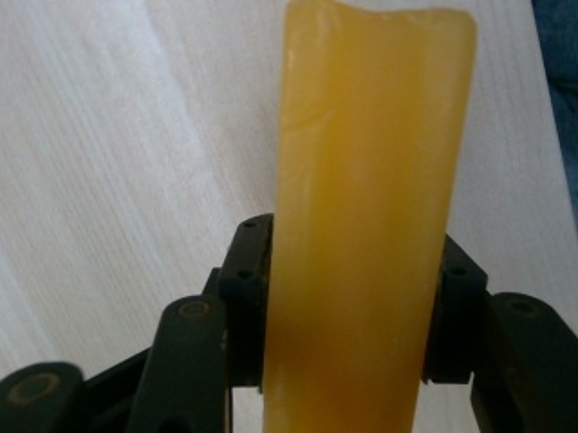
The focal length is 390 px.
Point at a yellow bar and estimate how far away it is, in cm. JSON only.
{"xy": [376, 65], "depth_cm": 6.1}
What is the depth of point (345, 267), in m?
0.07
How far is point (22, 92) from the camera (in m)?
0.13
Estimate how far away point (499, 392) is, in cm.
6.6
